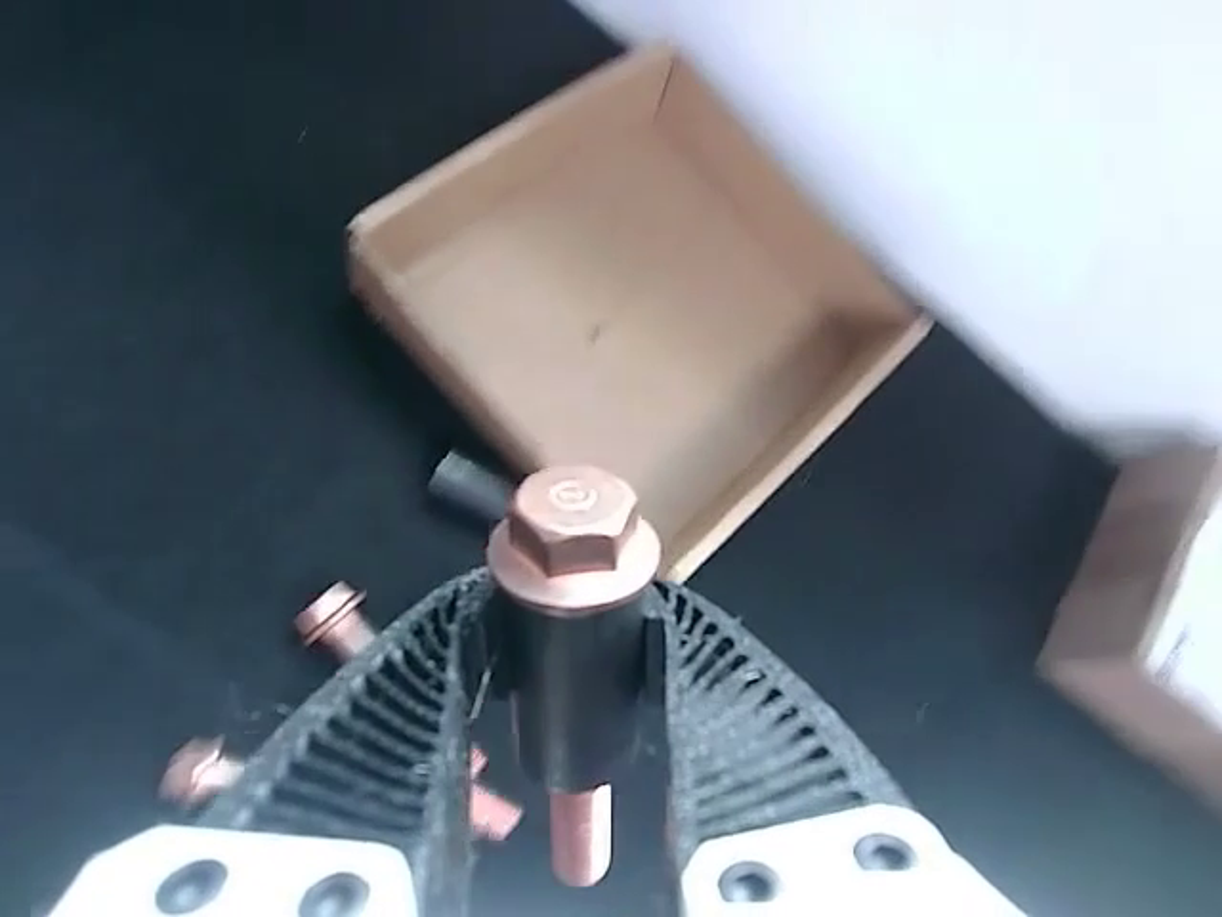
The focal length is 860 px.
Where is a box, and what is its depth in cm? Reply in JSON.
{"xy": [608, 276], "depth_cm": 35.0}
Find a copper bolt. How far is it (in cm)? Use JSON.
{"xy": [201, 768], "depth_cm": 26.4}
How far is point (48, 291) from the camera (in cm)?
28.8
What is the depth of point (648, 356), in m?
0.345
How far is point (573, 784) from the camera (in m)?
0.135
